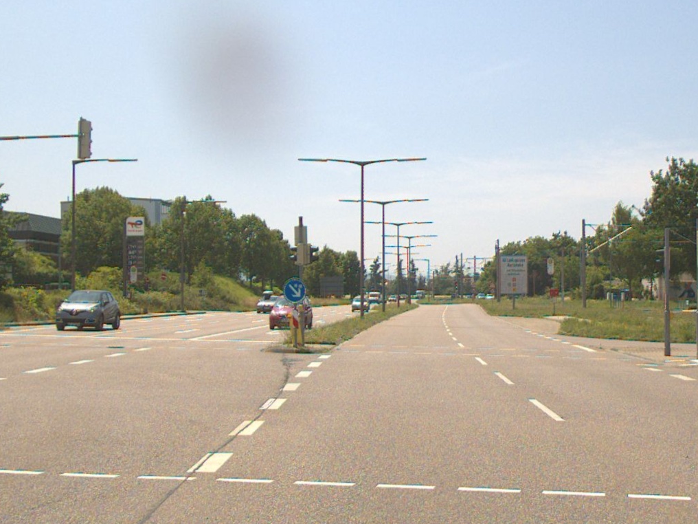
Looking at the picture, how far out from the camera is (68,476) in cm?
967

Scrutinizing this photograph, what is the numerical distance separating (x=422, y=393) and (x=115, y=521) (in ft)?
34.6

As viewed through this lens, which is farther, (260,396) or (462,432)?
(260,396)

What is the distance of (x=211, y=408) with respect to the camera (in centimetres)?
1546

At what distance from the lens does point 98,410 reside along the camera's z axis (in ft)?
48.9

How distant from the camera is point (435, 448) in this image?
11.3 metres

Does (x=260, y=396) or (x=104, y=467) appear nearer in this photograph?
(x=104, y=467)

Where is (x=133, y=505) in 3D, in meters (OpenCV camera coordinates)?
(-1.59, 1.72, 8.33)

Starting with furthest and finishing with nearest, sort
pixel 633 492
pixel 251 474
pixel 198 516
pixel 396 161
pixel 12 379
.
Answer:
pixel 396 161, pixel 12 379, pixel 251 474, pixel 633 492, pixel 198 516

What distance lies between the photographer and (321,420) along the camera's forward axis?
45.5ft

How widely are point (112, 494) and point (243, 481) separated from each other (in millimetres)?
1131

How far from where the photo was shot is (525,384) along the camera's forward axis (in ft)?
63.9

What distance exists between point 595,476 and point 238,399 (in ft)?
27.0

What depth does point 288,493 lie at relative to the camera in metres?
8.78

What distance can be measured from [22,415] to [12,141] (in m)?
22.5

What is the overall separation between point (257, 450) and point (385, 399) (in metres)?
5.75

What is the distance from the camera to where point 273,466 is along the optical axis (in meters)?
10.1

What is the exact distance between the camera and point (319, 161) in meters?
64.4

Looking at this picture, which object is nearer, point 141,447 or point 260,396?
point 141,447

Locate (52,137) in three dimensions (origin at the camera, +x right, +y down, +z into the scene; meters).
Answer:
(-9.09, -3.65, 35.10)

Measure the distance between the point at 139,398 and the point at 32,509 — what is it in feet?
28.4

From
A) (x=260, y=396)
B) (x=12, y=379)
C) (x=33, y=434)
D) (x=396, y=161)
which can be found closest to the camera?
(x=33, y=434)

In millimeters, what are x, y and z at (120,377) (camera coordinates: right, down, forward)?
(-4231, 2045, 20972)
